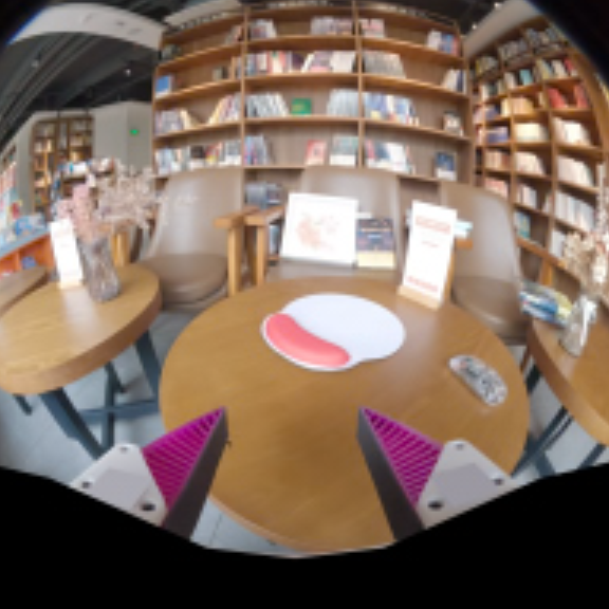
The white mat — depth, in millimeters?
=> About 488 millimeters from the camera.
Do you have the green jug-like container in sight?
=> No
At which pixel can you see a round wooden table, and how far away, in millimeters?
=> (x=258, y=429), 296 millimeters
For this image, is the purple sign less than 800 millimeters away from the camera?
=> I can't see the purple sign here.
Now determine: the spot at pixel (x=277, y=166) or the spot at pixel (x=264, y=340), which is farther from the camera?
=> The spot at pixel (x=277, y=166) lies farther out.
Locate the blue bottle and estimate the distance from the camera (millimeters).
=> This image doesn't seem to have a blue bottle in it.
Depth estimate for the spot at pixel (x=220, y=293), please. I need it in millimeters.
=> Maybe 1018 millimeters.
